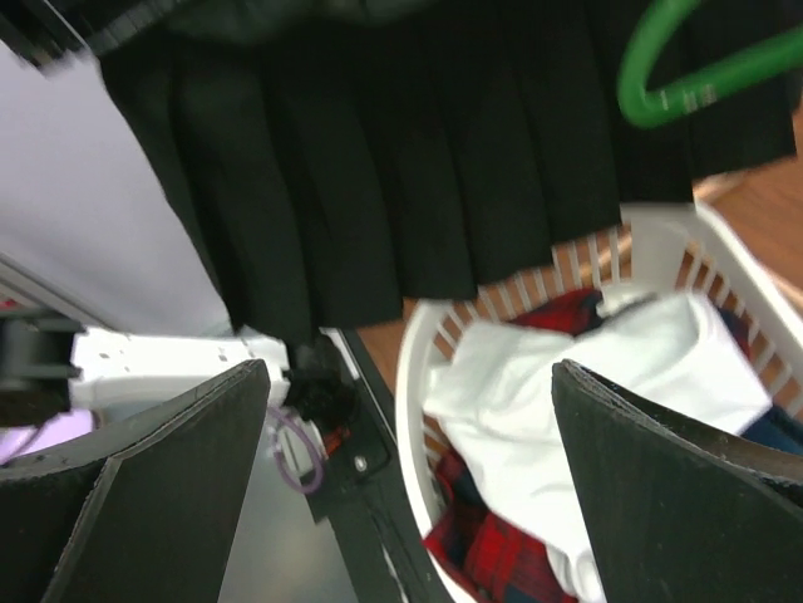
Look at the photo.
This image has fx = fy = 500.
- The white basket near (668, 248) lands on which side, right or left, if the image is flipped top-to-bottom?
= right
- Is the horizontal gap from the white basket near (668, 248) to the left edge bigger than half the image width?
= yes
